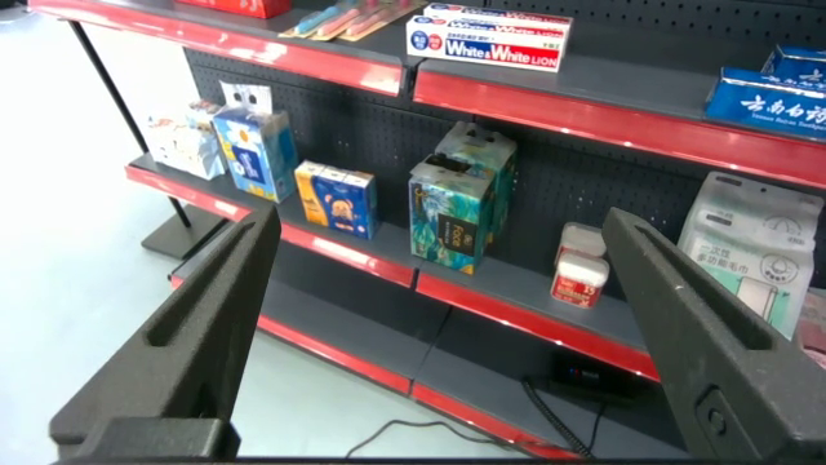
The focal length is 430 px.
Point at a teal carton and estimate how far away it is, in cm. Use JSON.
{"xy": [452, 194], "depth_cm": 68.7}
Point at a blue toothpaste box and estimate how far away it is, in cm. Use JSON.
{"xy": [795, 63], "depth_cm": 46.5}
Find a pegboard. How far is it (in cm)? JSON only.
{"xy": [787, 21], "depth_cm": 57.5}
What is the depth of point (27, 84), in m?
2.266
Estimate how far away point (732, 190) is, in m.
0.705
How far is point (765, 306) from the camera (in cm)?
65.6
